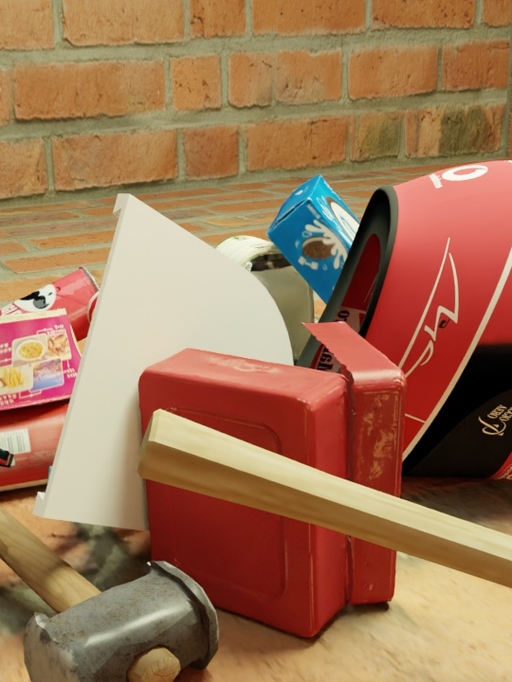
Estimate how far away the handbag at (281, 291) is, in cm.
97.1
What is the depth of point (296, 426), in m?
0.467
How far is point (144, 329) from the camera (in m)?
0.585
